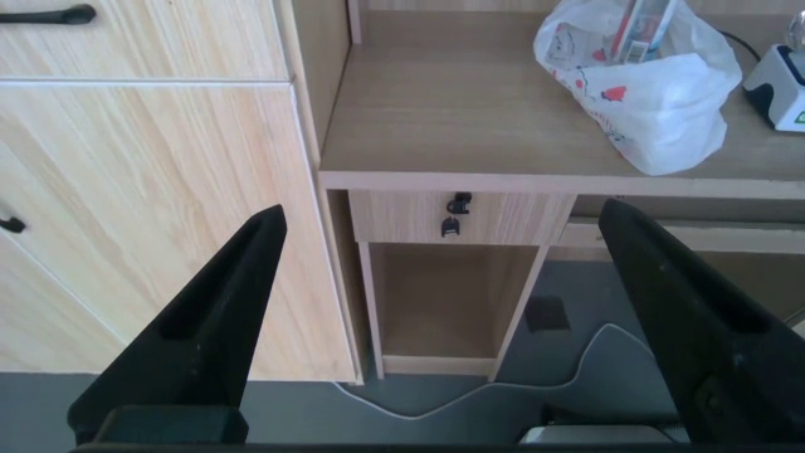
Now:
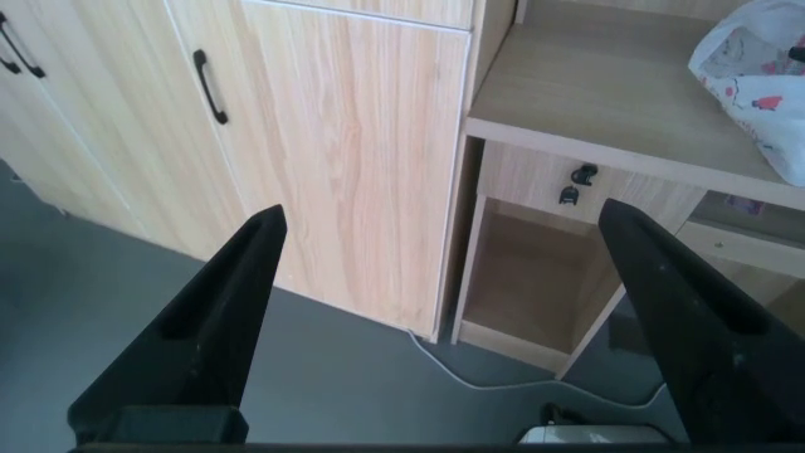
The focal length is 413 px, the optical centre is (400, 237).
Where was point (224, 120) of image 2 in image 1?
[19, 227]
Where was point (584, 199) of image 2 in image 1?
[466, 227]
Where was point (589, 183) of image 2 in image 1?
[466, 211]
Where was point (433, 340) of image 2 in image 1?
[359, 382]
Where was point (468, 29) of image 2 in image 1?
[288, 80]
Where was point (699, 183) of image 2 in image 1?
[568, 190]
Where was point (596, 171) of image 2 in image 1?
[470, 198]
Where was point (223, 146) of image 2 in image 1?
[34, 254]
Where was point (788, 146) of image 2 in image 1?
[635, 140]
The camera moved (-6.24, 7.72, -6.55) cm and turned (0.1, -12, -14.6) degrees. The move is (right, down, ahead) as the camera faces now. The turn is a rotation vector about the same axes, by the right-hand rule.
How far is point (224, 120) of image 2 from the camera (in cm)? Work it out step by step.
Match in image 1: (19, 227)
Lens distortion: small
Corrected for the turn = (19, 227) rotated by (-0.1, 12, 14.6) degrees = (166, 157)
Parallax in x = 166 - 224 = -58 px
Pixels from centre = 166 - 400 = -234 px
Depth = (focal length * move right - pixels from centre * move ahead) / parallax = (413 * (-6.24) - (-234) * (-6.55)) / (-58) = (-2577.12 - 1532.7) / (-58) = -4109.82 / (-58) = 70.9 cm
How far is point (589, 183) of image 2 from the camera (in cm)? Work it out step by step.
Match in image 1: (466, 211)
Lens distortion: small
Corrected for the turn = (466, 211) rotated by (-0.1, 12, 14.6) degrees = (563, 240)
Parallax in y = 240 - 183 = 57 px
Pixels from centre = 240 - 237 = 3 px
Depth = (focal length * move down - pixels from centre * move ahead) / parallax = (413 * 7.72 - 3 * (-6.55)) / 57 = (3188.36 - (-19.65)) / 57 = 3208.01 / 57 = 56.3 cm
